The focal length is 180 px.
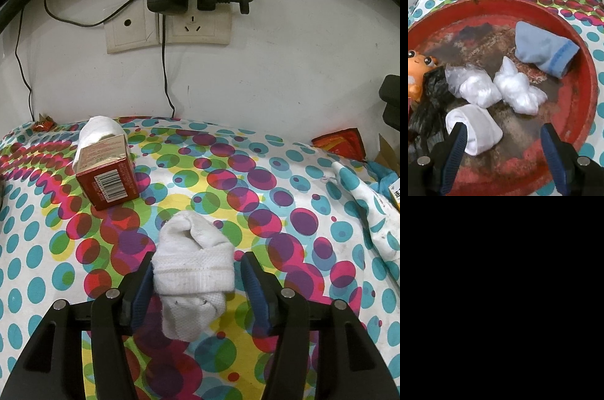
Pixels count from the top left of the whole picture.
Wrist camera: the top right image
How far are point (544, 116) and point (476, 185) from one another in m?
0.119

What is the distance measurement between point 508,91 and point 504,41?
117 millimetres

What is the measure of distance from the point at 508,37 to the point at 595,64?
14.9 cm

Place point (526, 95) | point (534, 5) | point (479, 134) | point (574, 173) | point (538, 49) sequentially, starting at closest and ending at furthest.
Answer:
point (574, 173)
point (479, 134)
point (526, 95)
point (538, 49)
point (534, 5)

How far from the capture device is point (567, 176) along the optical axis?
0.236 feet

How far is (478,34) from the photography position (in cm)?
29.2

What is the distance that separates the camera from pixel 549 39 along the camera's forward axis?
218 millimetres

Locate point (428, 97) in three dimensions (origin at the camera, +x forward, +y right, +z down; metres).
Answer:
(0.220, -0.103, 0.000)

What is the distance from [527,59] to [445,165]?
0.630 feet

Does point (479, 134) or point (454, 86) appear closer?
point (479, 134)

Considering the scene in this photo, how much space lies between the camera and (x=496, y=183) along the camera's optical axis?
0.191m

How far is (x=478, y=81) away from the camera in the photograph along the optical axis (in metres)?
0.199

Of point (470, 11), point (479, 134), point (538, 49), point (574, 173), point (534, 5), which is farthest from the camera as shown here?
point (470, 11)

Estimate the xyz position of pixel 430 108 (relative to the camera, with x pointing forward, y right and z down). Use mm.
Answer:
(211, -95, 15)

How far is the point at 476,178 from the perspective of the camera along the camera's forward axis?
7.69 inches

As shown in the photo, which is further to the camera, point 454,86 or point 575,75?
point 575,75

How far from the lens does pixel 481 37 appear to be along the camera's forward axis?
11.36 inches

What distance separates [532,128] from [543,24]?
0.561ft

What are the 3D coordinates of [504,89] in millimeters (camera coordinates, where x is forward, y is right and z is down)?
(203, -1, -10)

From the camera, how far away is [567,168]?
7.4cm

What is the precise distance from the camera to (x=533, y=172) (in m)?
0.191

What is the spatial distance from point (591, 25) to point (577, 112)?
178mm
